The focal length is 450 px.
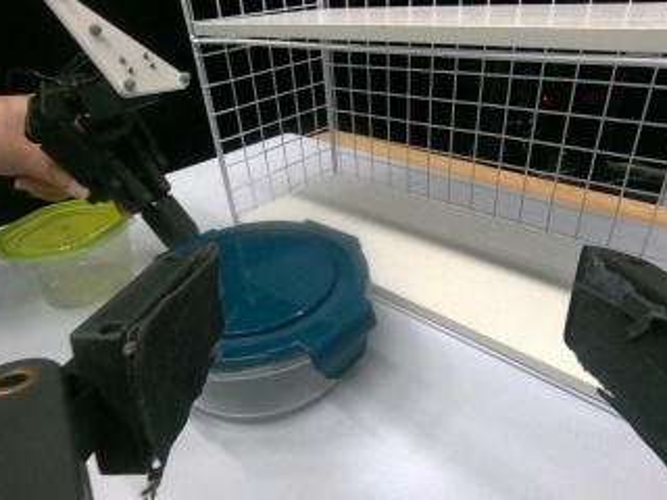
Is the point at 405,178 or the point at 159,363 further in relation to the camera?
the point at 405,178

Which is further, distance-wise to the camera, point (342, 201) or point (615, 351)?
point (342, 201)

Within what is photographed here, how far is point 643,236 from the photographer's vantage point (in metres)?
0.395

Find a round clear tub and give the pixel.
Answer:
(253, 386)

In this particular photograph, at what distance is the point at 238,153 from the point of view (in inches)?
27.82

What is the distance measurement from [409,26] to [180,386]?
22.9 cm

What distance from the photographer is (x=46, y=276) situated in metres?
0.356

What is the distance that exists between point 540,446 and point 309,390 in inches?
5.16

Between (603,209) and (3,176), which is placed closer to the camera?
(3,176)

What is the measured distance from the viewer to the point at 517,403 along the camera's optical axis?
0.263 metres

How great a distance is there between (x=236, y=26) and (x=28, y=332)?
0.289m

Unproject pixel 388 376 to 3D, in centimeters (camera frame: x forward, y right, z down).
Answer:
(29.2, 3.6, 8.1)

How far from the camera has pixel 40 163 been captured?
318 millimetres

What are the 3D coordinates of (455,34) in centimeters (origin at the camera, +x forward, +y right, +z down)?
(22.6, 6.2, -10.9)

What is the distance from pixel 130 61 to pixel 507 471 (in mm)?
316

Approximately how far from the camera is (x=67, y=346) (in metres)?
0.344

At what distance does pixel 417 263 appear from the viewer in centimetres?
37.5

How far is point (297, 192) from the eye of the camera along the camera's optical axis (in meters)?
0.515
